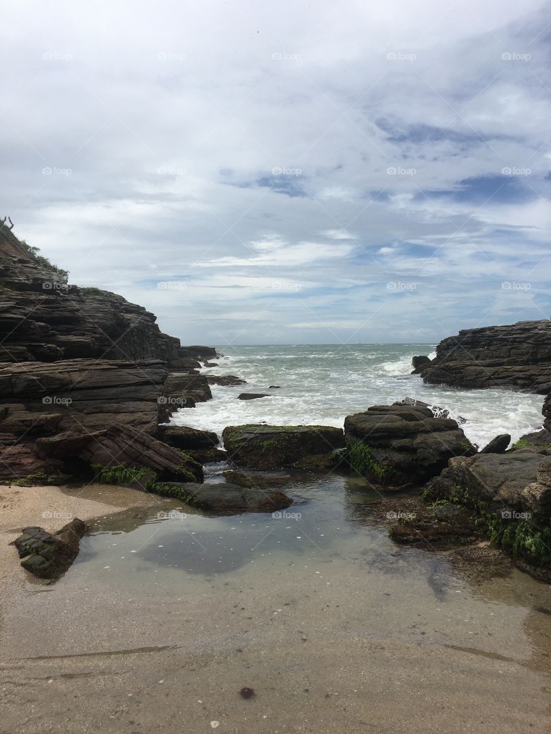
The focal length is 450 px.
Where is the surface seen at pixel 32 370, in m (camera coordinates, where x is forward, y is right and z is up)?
(15.62, -8.51, -0.11)

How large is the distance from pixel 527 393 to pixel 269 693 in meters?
30.3

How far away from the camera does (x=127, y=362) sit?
18.4 m

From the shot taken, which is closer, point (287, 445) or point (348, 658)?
point (348, 658)

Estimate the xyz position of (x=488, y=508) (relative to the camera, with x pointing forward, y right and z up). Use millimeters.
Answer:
(8500, 4053, -2696)

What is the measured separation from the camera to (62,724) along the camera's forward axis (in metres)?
3.96

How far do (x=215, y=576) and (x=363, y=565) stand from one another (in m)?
2.38

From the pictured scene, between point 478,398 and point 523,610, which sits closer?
point 523,610

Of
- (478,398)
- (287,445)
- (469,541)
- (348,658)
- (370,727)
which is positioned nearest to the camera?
(370,727)

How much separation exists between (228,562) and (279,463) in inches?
277

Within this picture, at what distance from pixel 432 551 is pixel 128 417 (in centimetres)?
1051

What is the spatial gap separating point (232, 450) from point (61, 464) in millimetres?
5200

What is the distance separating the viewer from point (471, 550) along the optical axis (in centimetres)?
770

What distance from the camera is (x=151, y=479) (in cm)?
1157

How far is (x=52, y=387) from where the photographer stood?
606 inches

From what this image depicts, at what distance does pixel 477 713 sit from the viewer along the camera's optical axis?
410 centimetres

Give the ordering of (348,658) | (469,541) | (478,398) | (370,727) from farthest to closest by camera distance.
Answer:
(478,398) > (469,541) > (348,658) > (370,727)

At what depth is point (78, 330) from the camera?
942 inches

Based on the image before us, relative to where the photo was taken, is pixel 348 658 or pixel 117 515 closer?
pixel 348 658

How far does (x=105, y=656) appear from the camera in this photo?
487 cm

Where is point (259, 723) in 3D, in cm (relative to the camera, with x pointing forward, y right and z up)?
(402, -14, -322)

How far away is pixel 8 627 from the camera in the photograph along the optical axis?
5395 millimetres

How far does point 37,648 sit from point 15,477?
301 inches
